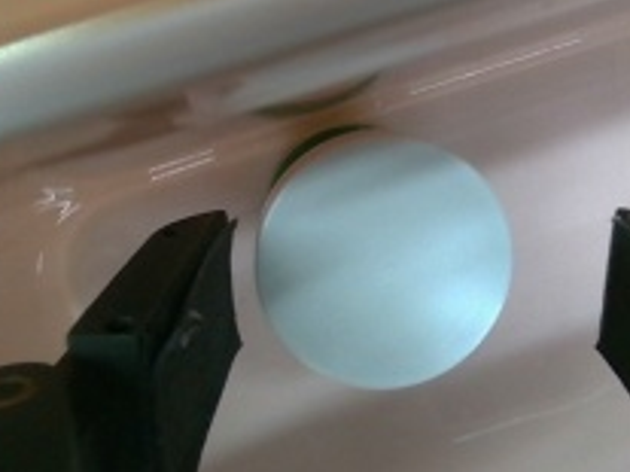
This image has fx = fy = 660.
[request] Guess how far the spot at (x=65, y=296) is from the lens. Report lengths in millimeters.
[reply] 153 mm
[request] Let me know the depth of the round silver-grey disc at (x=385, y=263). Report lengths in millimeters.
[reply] 101 mm
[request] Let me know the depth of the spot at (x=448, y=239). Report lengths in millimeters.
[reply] 100 mm
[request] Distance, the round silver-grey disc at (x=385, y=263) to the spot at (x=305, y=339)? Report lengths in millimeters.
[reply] 17 mm
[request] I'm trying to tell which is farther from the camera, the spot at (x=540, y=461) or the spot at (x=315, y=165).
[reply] the spot at (x=540, y=461)
